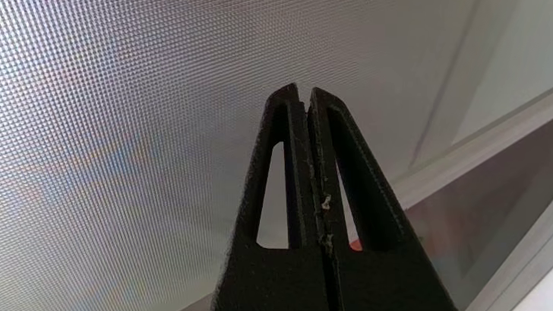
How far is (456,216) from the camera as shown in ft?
2.199

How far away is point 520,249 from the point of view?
724 mm

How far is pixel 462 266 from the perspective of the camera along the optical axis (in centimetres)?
77.1

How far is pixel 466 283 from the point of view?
81.3cm

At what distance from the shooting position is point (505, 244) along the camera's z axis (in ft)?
2.357

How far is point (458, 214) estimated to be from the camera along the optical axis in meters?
0.664

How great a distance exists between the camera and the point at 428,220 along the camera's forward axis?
2.246 feet
